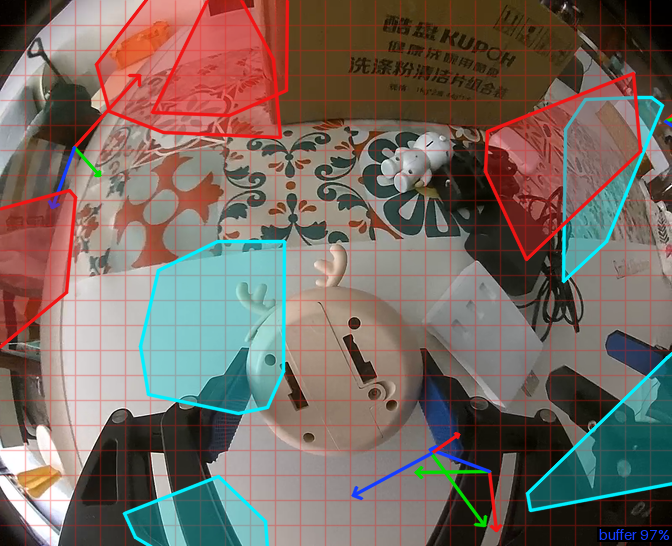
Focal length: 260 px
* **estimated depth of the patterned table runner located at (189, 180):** 145 mm
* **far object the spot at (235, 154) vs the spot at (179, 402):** the spot at (235, 154)
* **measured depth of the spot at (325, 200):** 148 mm
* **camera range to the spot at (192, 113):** 164 mm
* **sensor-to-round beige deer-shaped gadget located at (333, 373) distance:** 86 mm
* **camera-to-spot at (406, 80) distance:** 128 mm
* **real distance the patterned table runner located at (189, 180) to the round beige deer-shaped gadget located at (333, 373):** 153 mm
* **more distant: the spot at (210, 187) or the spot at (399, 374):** the spot at (210, 187)
